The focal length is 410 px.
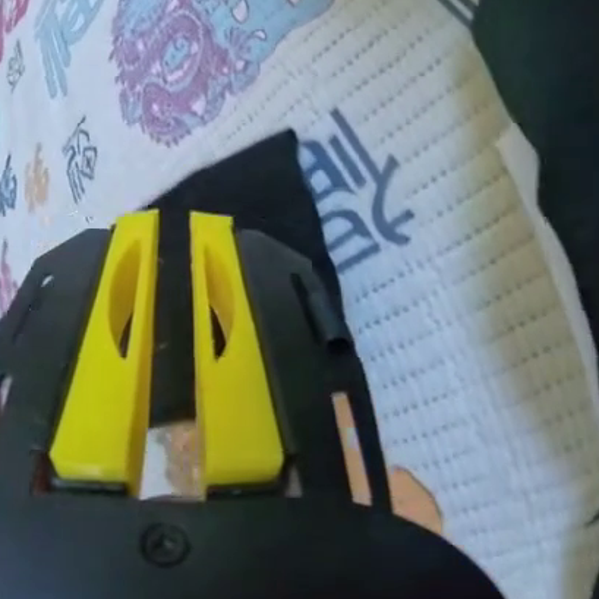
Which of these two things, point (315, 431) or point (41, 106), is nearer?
point (315, 431)

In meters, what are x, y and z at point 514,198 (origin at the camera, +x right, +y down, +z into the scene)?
(0.087, -0.035, 0.154)

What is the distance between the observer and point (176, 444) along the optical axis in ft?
0.881

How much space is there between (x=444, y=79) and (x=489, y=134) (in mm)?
30

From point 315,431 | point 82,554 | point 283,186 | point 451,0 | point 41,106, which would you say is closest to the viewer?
point 82,554

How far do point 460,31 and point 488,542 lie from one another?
0.217 meters

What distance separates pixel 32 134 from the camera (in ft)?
1.171

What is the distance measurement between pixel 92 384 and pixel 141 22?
11.51 inches

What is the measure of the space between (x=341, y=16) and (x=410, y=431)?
19.3 centimetres

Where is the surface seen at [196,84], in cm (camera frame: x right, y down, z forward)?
(-5.8, -13.1, 22.4)

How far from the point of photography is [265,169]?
206mm

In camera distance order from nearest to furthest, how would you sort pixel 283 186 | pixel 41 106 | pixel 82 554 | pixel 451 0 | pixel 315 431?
pixel 82 554, pixel 315 431, pixel 451 0, pixel 283 186, pixel 41 106

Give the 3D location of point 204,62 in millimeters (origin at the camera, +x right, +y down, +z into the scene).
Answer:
(-52, -143, 220)

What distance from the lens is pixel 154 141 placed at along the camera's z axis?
24.9cm

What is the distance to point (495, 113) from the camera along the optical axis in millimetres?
151

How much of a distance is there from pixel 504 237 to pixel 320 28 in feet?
0.428

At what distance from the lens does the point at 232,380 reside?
7.6 cm

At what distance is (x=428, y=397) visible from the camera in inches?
7.03

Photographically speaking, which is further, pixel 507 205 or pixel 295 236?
pixel 295 236

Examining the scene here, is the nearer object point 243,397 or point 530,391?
point 243,397

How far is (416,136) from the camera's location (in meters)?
0.169

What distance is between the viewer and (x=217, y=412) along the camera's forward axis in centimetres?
7.1

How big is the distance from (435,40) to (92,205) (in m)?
0.273
